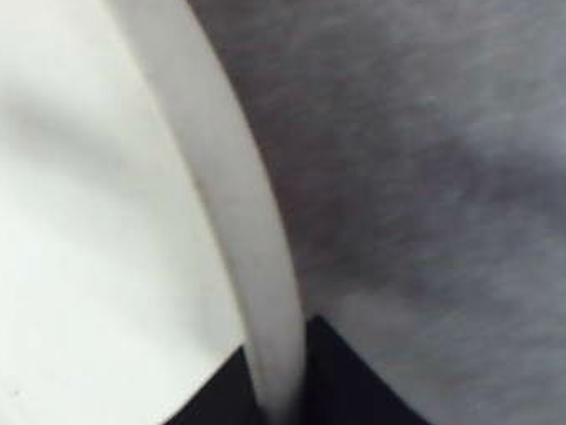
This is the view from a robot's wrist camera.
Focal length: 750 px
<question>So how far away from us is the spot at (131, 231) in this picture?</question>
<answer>143 millimeters</answer>
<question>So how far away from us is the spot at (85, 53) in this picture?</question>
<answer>128 millimeters</answer>
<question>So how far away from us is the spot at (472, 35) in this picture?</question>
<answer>149 millimeters</answer>
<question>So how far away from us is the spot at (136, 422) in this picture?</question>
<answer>161 millimeters</answer>
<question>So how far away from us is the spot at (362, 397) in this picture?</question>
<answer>99 millimeters</answer>
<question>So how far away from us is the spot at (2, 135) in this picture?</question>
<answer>154 millimeters</answer>
